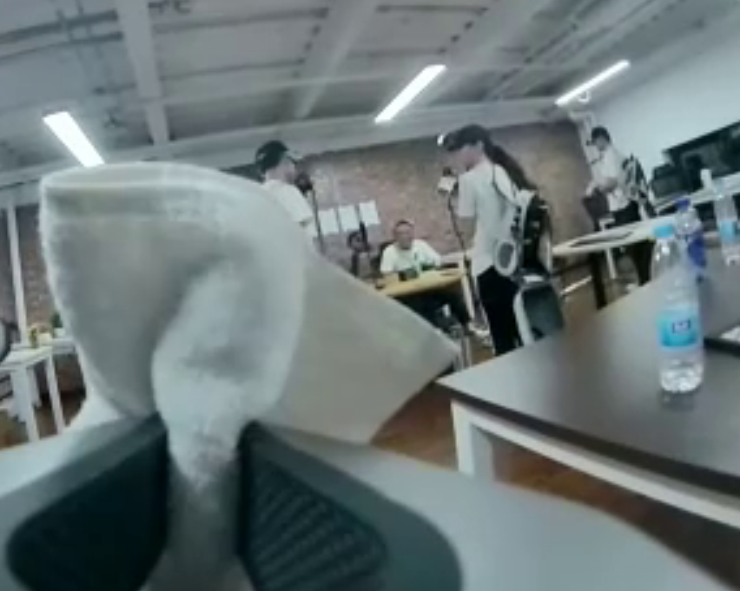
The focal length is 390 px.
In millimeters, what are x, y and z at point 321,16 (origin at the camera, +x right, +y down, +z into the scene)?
(-236, -2207, 2727)

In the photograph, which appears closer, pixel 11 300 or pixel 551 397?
pixel 551 397

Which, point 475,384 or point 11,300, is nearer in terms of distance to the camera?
point 475,384

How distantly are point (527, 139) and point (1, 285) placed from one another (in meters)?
6.882

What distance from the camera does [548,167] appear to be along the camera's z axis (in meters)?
5.571

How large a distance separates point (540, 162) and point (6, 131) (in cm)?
649.7

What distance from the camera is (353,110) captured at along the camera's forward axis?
4.466 meters

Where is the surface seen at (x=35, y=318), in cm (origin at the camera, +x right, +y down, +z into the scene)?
(-334.7, 39.9, 311.8)

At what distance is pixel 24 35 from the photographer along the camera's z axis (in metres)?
1.514

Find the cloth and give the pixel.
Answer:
(188, 334)

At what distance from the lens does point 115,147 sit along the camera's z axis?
3289 mm

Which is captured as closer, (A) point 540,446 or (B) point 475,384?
(A) point 540,446

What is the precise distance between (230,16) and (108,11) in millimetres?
924

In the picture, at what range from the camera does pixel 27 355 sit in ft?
6.616

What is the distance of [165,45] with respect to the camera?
234.6 cm

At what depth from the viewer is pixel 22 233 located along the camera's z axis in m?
3.013

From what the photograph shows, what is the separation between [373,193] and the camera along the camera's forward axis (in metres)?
4.798

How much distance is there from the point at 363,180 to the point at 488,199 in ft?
9.976
